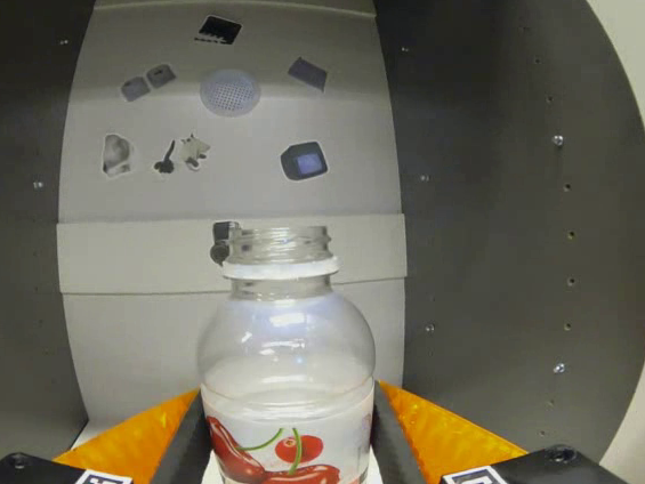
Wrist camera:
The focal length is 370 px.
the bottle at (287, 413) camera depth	10 cm
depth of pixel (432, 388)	32 cm
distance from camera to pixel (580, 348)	17 cm
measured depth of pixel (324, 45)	38 cm
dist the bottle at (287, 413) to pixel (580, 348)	19 cm
